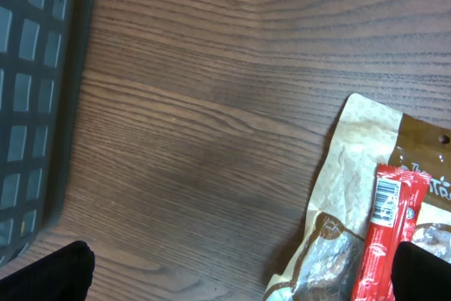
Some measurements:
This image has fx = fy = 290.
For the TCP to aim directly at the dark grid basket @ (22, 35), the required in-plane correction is 5.6 inches left and 2.5 inches up.
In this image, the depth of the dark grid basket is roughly 7.3 inches.
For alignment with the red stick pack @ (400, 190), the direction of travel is right.
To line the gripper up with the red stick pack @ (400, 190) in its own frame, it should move 4.6 inches right and 1.4 inches down.
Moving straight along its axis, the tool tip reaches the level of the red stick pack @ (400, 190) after 3.9 inches.
